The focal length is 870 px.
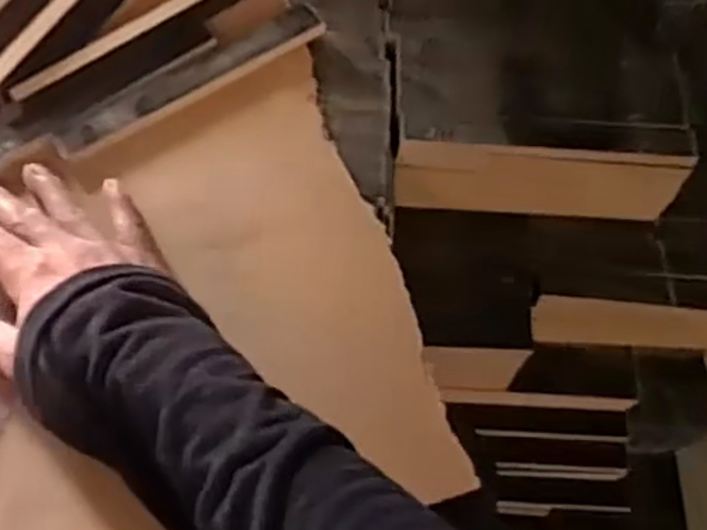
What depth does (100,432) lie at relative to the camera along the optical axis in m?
0.38

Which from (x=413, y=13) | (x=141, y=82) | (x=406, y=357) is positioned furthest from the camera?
(x=413, y=13)

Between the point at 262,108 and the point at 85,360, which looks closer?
the point at 85,360

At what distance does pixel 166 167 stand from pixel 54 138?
0.212 ft

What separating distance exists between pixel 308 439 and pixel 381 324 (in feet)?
0.37

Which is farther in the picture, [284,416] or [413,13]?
[413,13]

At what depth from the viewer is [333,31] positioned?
0.54m

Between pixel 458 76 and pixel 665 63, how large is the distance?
0.409 feet

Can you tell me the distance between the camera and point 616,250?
58.2 cm

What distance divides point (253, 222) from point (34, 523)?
0.18 meters

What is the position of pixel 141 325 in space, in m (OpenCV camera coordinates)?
(-0.094, 0.027, 0.380)

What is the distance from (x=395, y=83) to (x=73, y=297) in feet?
0.80

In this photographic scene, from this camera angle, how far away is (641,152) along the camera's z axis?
1.685 ft

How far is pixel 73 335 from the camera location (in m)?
0.38

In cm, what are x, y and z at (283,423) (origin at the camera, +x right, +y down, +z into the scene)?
(-2.9, 6.4, 34.9)

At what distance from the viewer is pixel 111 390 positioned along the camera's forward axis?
0.37m

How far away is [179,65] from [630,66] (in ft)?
0.91

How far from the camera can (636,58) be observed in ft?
1.77

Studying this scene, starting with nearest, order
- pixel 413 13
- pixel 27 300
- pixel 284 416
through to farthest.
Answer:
1. pixel 284 416
2. pixel 27 300
3. pixel 413 13

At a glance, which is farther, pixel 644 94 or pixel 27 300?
pixel 644 94

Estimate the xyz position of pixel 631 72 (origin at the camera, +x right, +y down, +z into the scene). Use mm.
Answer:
(171, -119, 540)

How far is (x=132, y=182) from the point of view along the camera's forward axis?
0.47m

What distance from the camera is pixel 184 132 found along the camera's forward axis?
1.605 ft
